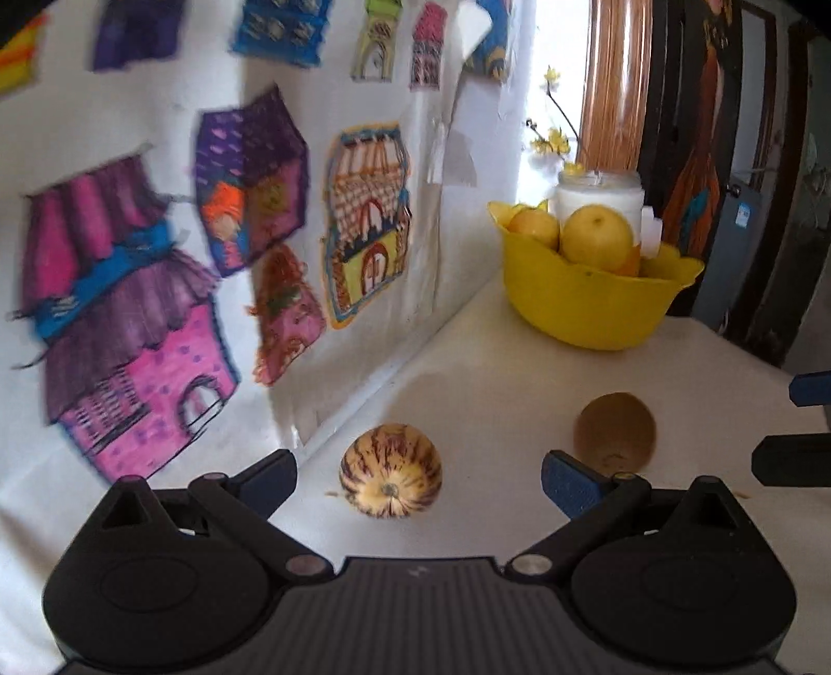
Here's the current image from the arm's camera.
Input: Would the yellow bowl at <587, 308> need to be nudged right or left to be horizontally centred in the image?
1) right
2) left
Output: 2) left
Input: Pretend the robot grabs the yellow bowl at <587, 308> and brings it to the striped round fruit at <390, 470>. Does the gripper carry it left or right in the frame?
1) right
2) left
Output: 2) left
Input: From what you can see on screen, is the yellow bowl at <587, 308> up or down from the striped round fruit at <390, 470>?
1) up
2) down
Output: 1) up
Input: Estimate the width of the striped round fruit at <390, 470>: is it below 7 centimetres?
1) Yes
2) No
Output: 1) Yes
Input: Relative to where the yellow bowl at <587, 308> is, is the striped round fruit at <390, 470> farther from the lens or closer to it?
1) closer
2) farther
Output: 1) closer
